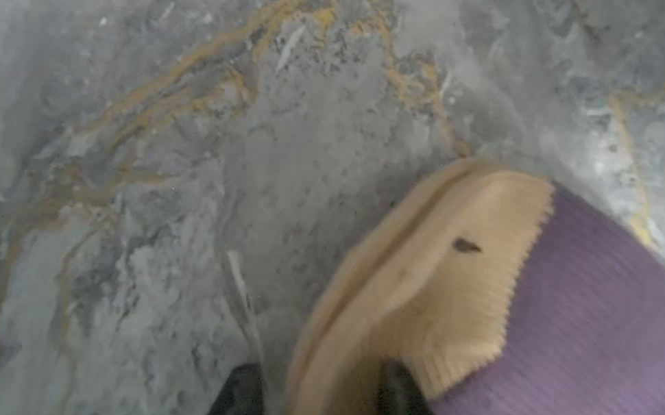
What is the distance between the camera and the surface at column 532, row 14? 10.3 cm.
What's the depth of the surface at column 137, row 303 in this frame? 10.4 cm.
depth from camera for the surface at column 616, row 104 10.9 cm.
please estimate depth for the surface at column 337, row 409 9.6 cm.
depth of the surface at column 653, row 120 11.0 cm.
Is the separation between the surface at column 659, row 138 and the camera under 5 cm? No.
